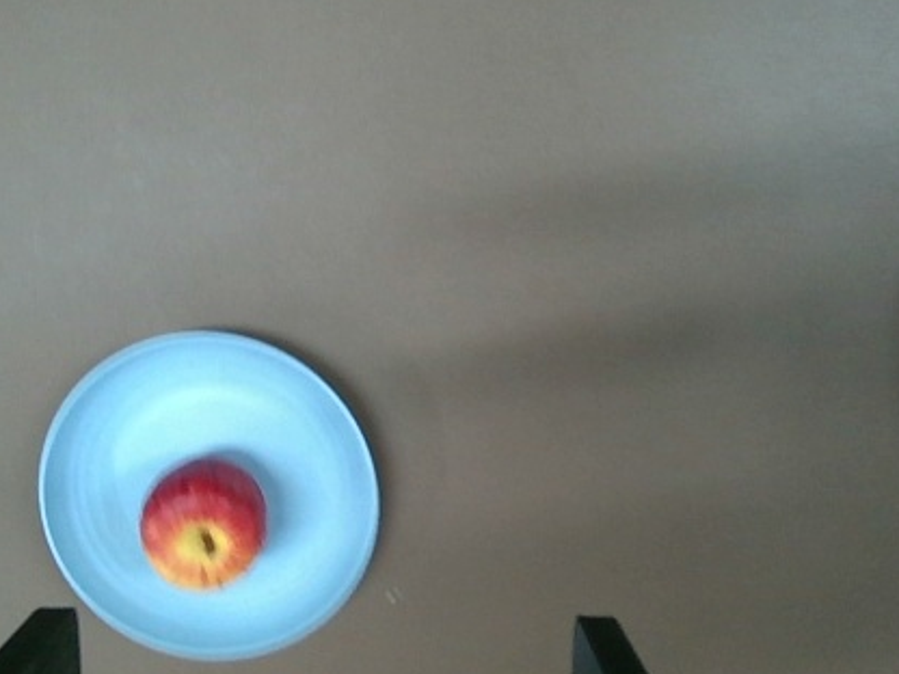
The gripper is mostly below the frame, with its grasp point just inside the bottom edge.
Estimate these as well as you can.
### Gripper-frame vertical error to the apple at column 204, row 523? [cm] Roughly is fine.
Move 6 cm down.

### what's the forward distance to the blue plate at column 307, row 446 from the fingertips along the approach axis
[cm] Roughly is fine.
33 cm along the approach axis.

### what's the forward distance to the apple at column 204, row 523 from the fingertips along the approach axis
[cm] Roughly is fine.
28 cm along the approach axis.

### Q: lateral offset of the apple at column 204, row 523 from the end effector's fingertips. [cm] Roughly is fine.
8 cm left.

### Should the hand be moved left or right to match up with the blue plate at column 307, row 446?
That's left.

